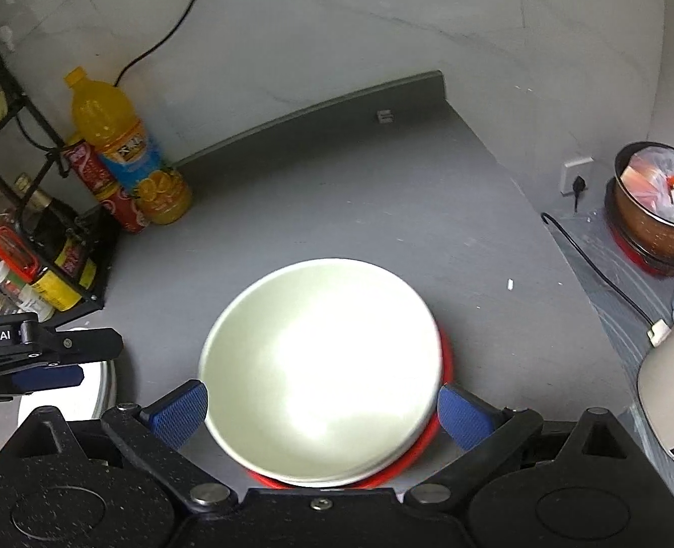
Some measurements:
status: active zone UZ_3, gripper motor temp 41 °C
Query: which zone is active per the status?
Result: The active zone is UZ_3.
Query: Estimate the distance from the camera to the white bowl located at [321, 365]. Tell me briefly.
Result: 0.265 meters.
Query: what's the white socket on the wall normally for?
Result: It supplies mains power to appliances that are plugged into it.
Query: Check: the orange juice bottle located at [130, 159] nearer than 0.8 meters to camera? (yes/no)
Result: yes
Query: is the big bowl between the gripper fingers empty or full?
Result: Empty
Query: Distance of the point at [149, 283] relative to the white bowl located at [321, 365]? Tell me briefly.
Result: Estimated: 0.316 meters.
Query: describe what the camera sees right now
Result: A gripper with blue finger pads is around a large pale bowl on a grey surface, with bottles and cans on the left and a pot of plastic-wrapped items on the right.
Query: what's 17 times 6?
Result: 102
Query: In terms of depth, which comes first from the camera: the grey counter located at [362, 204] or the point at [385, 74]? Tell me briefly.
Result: Looks like the grey counter located at [362, 204].
